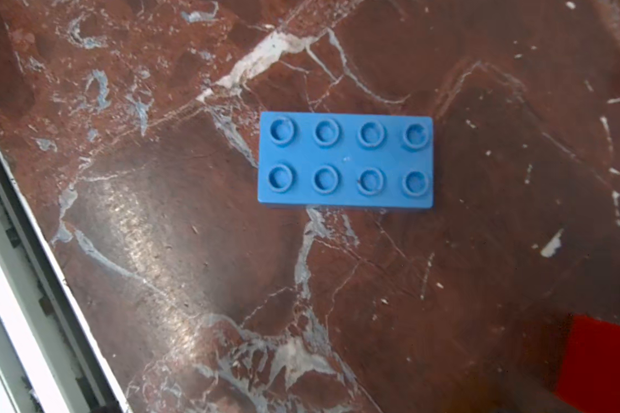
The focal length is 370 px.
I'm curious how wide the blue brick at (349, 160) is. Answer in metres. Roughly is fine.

0.03 m

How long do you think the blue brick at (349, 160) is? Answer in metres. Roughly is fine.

0.06 m

